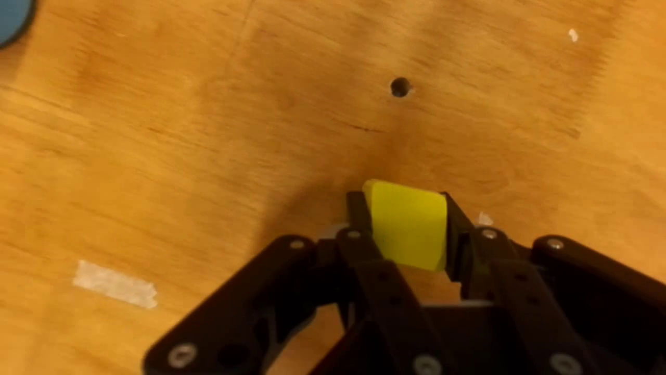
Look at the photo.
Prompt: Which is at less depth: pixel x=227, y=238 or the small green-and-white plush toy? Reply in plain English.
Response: There isn't a small green-and-white plush toy in this view.

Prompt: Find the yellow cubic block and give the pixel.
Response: x=409, y=227

